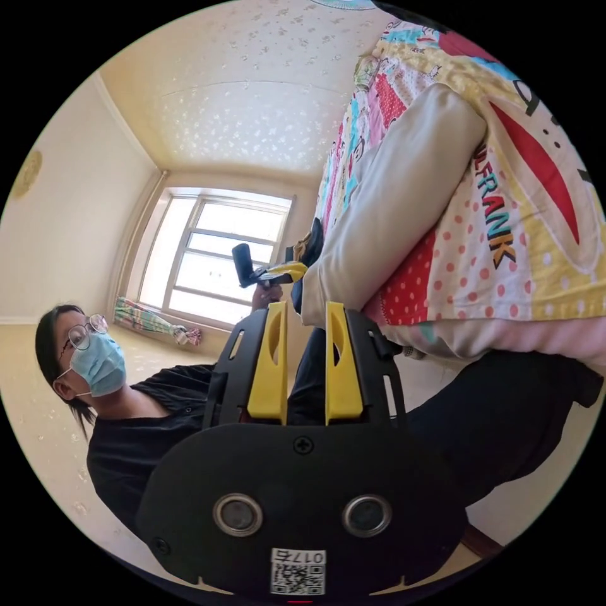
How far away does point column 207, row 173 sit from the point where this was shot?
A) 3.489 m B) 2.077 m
B) 2.077 m
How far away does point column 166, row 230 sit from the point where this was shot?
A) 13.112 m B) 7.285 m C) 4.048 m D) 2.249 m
D) 2.249 m
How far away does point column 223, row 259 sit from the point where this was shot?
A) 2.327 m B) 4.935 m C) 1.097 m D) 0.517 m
A) 2.327 m
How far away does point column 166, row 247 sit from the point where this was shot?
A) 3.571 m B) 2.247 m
B) 2.247 m
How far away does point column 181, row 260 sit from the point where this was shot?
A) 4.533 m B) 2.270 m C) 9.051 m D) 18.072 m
B) 2.270 m
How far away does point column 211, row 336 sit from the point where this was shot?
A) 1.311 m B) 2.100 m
B) 2.100 m
